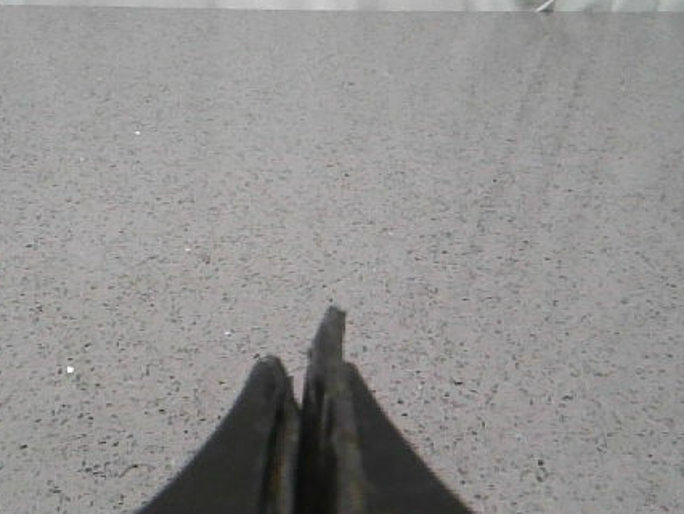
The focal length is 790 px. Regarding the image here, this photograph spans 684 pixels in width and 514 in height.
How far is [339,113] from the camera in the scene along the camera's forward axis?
1.913 feet

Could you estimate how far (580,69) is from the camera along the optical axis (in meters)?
0.676

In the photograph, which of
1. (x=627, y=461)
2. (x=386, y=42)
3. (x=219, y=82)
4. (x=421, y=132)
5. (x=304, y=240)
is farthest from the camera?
(x=386, y=42)

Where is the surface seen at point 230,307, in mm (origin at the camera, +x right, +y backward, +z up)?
(-55, -388, -25)

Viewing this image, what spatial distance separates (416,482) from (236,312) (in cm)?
30.9

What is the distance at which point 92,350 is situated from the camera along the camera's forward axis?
1.170 feet

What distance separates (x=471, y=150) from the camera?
0.541 m

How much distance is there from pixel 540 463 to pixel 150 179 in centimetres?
29.1

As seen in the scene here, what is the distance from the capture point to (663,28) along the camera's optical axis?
2.537ft

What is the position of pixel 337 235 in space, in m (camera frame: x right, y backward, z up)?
(-0.002, -0.447, 0.012)

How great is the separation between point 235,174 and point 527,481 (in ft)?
0.893

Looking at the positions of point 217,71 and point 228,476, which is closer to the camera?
point 228,476

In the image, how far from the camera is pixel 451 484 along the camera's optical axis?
1.006 feet

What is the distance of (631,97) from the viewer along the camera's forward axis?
631 millimetres

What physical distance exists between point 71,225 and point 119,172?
6.5 cm

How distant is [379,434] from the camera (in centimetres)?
9.2

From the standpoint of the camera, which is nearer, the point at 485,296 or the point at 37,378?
the point at 37,378

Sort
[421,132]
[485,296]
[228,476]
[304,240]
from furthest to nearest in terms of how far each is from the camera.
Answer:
[421,132] > [304,240] > [485,296] > [228,476]

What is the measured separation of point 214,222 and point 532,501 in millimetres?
236

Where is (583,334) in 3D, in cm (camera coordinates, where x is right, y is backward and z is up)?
(11.6, -38.5, -3.7)

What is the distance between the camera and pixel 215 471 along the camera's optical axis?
82 mm

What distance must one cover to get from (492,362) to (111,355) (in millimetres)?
173

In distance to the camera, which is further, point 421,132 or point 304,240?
point 421,132
